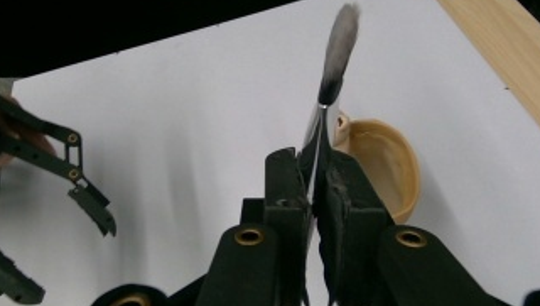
Which of these is closer to the viewer: the spot at pixel (237, 266) or the spot at pixel (363, 43)?
The closer one is the spot at pixel (237, 266).
Which of these is closer to the viewer: the spot at pixel (294, 283) or the spot at pixel (235, 78)?
The closer one is the spot at pixel (294, 283).
Which of these is closer to the viewer: the spot at pixel (454, 81) or the spot at pixel (259, 242)?
The closer one is the spot at pixel (259, 242).
